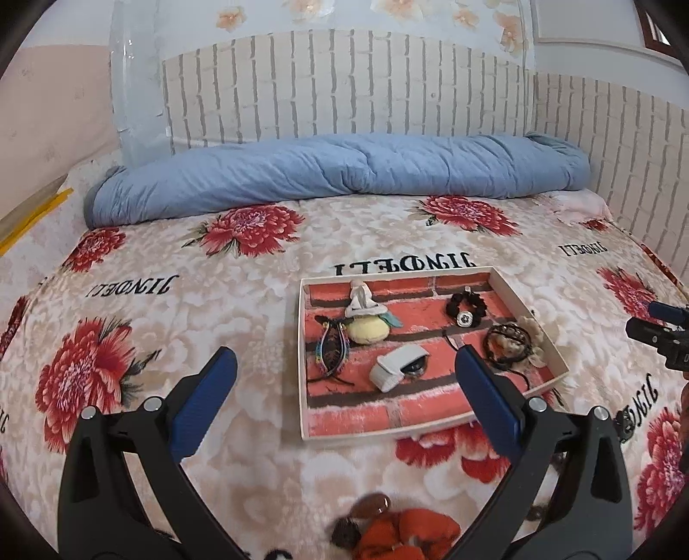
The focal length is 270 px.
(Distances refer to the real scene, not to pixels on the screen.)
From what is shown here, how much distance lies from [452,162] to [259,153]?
1.980 ft

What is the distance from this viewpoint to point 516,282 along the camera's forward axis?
42.9 cm

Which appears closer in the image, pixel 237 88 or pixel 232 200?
pixel 232 200

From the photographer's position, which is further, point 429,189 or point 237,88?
point 237,88

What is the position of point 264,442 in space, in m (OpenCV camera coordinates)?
(-0.080, 0.169, 0.221)

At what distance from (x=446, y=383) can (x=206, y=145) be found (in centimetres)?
120.3

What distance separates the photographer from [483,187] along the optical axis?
0.755m

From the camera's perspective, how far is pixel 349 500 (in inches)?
7.02

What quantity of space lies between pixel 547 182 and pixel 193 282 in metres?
1.132

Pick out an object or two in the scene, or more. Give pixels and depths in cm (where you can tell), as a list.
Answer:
- grey-strapped watch (396,371): 25.5 cm
- rolled blue quilt (345,172): 71.0 cm
- yellow plush clip (366,330): 31.0 cm
- white tray (388,433): 20.5 cm
- orange scrunchie (405,534)

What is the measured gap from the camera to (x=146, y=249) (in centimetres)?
54.6

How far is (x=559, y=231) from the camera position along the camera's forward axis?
61.5 centimetres

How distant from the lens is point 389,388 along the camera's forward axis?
269 millimetres

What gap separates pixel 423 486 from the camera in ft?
0.608

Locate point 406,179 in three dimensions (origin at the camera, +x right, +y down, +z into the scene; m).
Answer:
(0.182, -0.277, 0.733)

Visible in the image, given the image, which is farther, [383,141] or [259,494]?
[383,141]

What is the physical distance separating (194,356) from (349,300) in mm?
238

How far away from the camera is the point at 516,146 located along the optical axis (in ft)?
2.525
